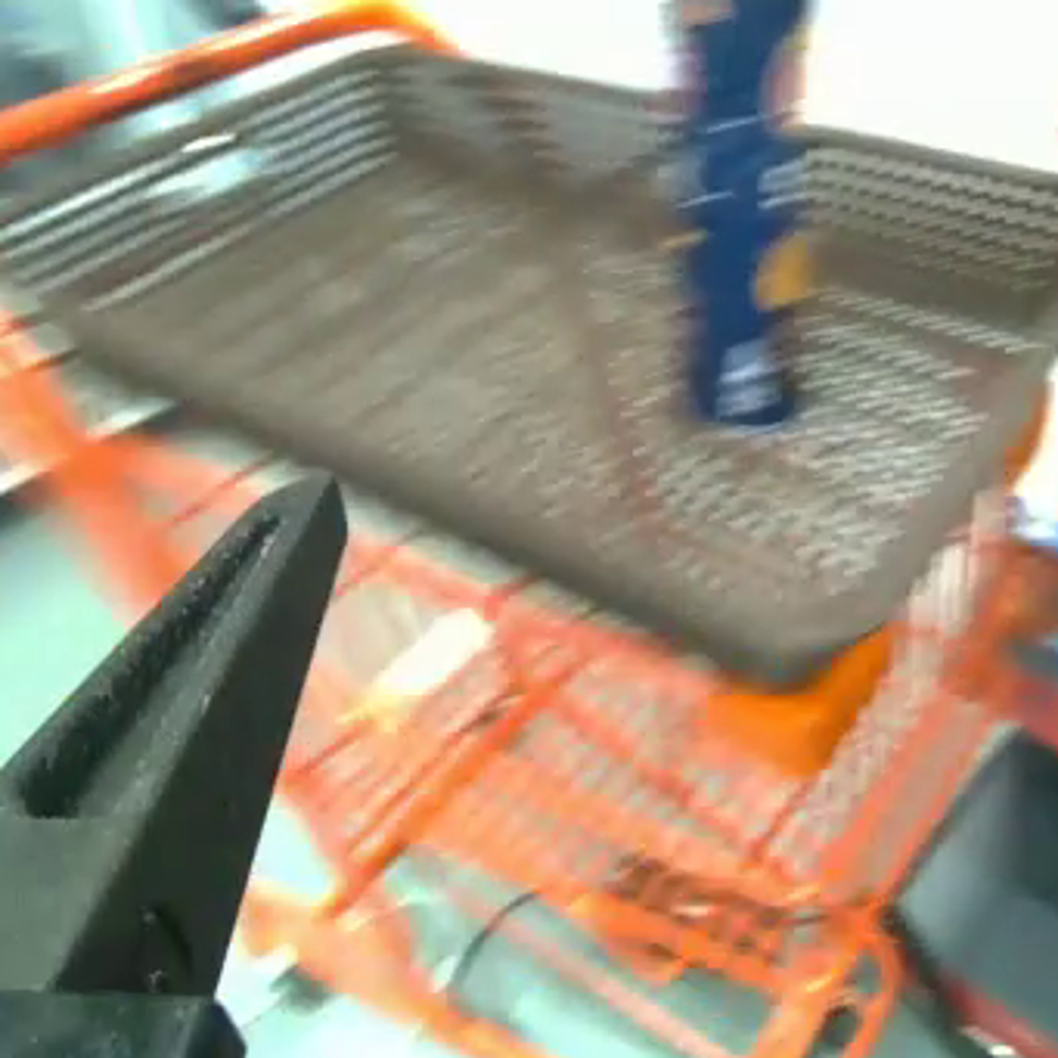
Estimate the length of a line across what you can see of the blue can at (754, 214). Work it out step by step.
Physical size ≈ 4.7 cm
Edges: (681, 214), (798, 214)
Apparent size = 798 − 681 = 117 px
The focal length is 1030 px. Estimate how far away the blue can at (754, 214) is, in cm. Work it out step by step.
Depth = focal length × physical size / apparent size = 1030 × 4.7 / 117 = 41.4 cm
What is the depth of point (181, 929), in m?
0.083
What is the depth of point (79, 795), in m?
0.082
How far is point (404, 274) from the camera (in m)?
0.599
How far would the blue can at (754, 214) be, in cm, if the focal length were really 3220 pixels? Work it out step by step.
Depth = focal length × physical size / apparent size = 3220 × 4.7 / 117 = 129.4 cm
